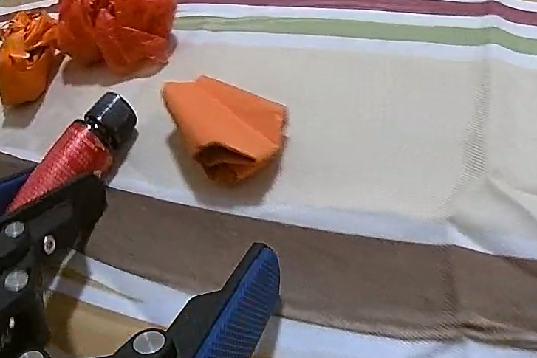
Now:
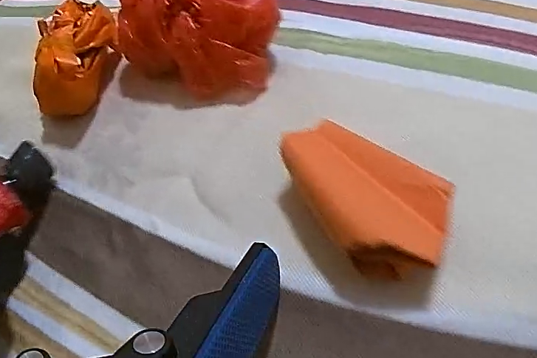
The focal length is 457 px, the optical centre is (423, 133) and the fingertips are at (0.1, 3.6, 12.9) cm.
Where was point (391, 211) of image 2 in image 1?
[233, 128]
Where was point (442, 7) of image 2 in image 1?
out of view
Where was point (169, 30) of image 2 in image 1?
[93, 24]
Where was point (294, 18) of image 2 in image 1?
[195, 8]
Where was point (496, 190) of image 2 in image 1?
[332, 113]
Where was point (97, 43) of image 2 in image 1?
[43, 43]
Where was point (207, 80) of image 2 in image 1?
[122, 59]
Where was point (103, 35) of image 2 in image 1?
[48, 36]
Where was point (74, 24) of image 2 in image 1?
[24, 29]
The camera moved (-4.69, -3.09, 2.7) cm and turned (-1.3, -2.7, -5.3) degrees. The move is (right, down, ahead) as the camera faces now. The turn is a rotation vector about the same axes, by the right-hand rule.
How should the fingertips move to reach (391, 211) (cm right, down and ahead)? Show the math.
In image 1: (233, 128)
Lens distortion: too large to triangulate
Depth ≈ 11.7 cm
Right of the camera = (x - centre x) * depth / focal length = (391 - 423) * 11.7 / 457 = -0.8 cm
Down from the camera = (y - centre y) * depth / focal length = (211 - 133) * 11.7 / 457 = 2.0 cm
From the fingertips = (right, down, depth) - fingertips = (-0.8, 2.0, 11.7) - (0.1, 3.6, 12.9) = (-0.9, -1.6, -1.2) cm
Between the fingers? no
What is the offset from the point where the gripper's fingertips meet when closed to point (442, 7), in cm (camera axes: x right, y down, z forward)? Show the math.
In image 1: out of view, so can't triangulate
Depth ≈ 19.5 cm
Right of the camera = (x - centre x) * depth / focal length = (442 - 423) * 19.5 / 457 = 0.8 cm
Down from the camera = (y - centre y) * depth / focal length = (7 - 133) * 19.5 / 457 = -5.4 cm
From the fingertips = (right, down, depth) - fingertips = (0.8, -5.4, 19.5) - (0.1, 3.6, 12.9) = (0.7, -9.0, 6.6) cm
Between the fingers? no
